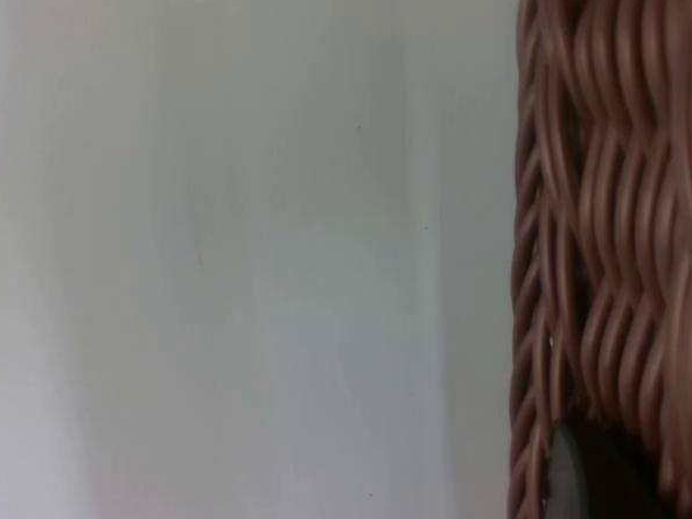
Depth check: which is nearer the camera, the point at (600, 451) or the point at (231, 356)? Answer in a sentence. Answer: Of the point at (600, 451) and the point at (231, 356), the camera is closer to the point at (600, 451).
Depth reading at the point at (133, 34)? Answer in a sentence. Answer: The point at (133, 34) lies at roughly 7.1 inches from the camera.
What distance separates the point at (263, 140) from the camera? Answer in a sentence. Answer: The distance between the camera and the point at (263, 140) comes out to 7.8 inches.
